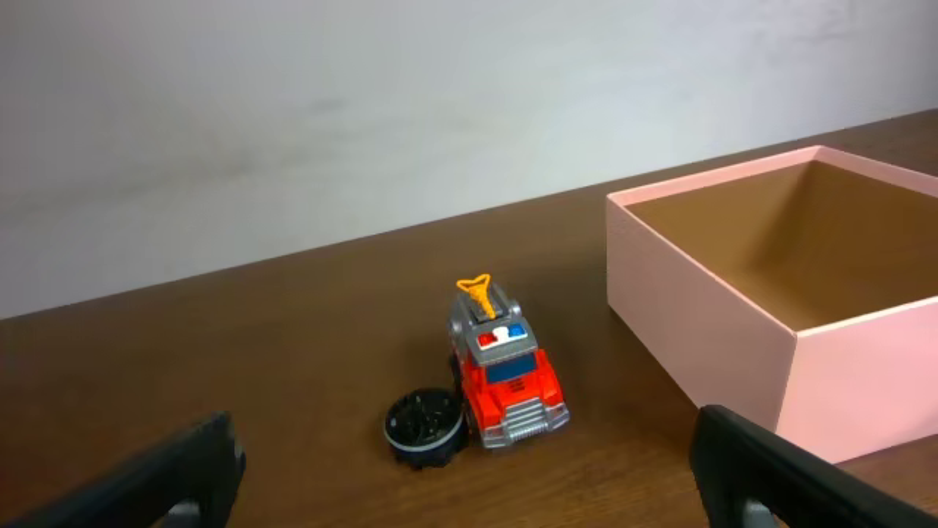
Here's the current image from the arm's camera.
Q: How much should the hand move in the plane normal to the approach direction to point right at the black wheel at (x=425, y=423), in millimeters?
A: left 28 millimeters / down 153 millimeters
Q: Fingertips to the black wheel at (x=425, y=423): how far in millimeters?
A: 222 millimeters
